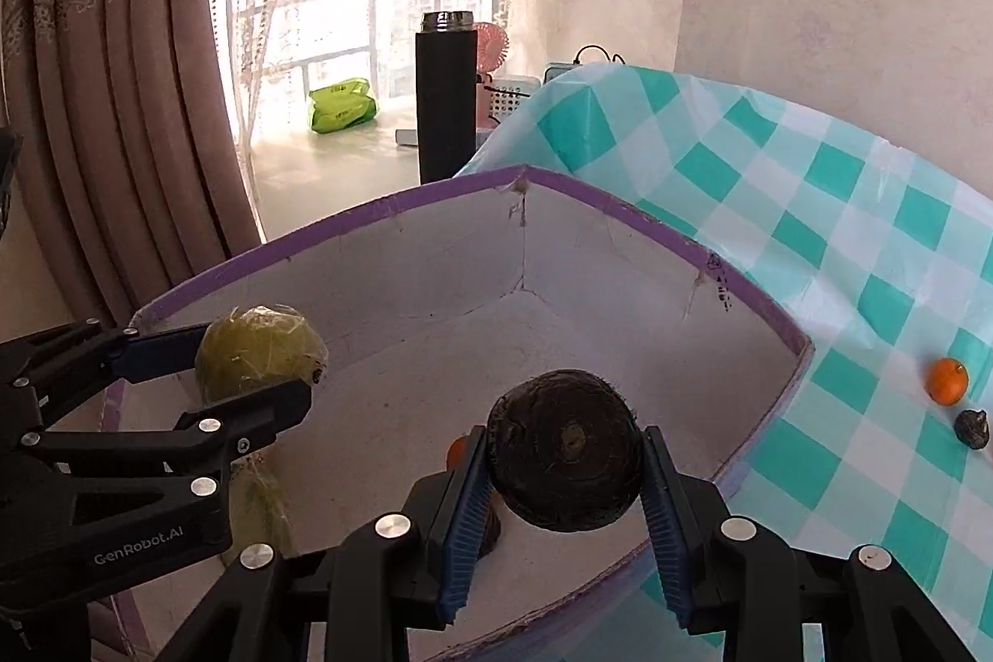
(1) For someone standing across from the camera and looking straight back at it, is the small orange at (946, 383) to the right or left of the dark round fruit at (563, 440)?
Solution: Left.
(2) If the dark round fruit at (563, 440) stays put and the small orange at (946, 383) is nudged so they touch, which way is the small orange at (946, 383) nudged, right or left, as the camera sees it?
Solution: Left.
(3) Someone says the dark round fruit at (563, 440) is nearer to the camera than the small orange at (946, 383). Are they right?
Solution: Yes.
